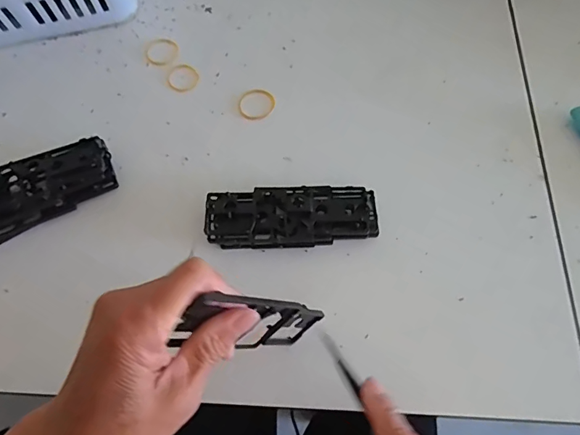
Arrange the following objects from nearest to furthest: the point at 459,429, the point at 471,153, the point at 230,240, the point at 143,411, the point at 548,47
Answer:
the point at 143,411, the point at 230,240, the point at 471,153, the point at 548,47, the point at 459,429

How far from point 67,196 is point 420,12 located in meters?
0.36

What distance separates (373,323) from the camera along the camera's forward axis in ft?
1.04

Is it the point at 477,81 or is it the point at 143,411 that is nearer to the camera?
the point at 143,411

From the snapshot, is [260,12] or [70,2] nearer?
[70,2]

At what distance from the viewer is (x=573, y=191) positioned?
1.177ft

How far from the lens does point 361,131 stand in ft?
1.26

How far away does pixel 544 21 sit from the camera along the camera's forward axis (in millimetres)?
431

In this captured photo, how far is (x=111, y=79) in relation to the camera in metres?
0.41

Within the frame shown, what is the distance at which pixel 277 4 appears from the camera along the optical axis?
449 mm

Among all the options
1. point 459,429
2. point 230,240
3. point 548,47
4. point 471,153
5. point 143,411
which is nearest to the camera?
point 143,411

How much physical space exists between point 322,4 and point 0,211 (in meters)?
0.34

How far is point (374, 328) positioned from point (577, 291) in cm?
15.2

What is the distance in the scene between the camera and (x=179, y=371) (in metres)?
0.21

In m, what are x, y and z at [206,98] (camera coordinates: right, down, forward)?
(-0.075, -0.107, 0.402)

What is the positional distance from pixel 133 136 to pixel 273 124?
12.0cm

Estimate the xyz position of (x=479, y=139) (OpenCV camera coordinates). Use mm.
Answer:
(160, -66, 380)

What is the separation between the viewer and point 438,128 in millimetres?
384

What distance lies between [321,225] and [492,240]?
13.2 centimetres

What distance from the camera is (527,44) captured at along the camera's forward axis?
0.42m

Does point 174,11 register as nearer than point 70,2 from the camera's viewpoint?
No

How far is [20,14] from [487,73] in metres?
0.42

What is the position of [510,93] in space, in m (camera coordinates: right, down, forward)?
(0.196, -0.110, 0.397)
